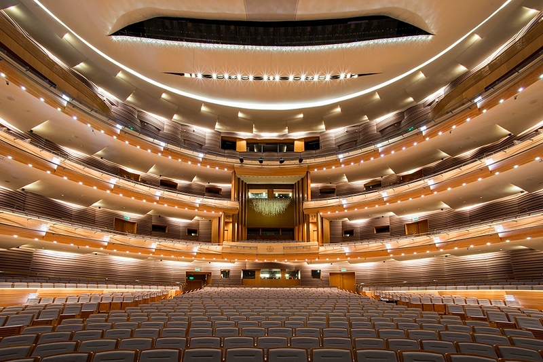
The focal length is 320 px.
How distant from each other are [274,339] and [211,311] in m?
3.24

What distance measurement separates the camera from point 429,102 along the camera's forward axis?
21531 mm

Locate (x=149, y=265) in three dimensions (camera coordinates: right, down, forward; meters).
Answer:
(-7.87, 5.48, 20.84)

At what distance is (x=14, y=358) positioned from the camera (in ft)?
10.1

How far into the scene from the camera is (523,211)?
15.7 metres

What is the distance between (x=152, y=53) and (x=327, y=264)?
17.4m

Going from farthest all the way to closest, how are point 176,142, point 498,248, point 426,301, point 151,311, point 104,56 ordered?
point 176,142
point 104,56
point 498,248
point 426,301
point 151,311

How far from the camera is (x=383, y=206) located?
20109mm

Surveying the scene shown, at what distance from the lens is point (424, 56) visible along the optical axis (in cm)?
1847

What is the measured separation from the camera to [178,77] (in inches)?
798

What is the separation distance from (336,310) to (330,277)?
15406 mm

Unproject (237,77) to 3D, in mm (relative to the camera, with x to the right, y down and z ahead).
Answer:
(-2136, -6559, 20516)

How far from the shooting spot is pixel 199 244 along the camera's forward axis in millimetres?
20422

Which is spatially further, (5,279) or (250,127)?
(250,127)

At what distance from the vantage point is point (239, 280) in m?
22.3

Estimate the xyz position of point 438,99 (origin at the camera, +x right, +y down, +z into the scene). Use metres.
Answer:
(10.77, -5.24, 20.77)

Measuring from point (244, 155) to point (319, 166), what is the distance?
622 centimetres

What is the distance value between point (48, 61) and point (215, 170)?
1142 centimetres

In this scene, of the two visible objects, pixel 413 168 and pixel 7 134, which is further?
pixel 413 168

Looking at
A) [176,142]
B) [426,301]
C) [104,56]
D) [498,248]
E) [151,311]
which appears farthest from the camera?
[176,142]

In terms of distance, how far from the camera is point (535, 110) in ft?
45.9

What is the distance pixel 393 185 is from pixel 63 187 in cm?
1840
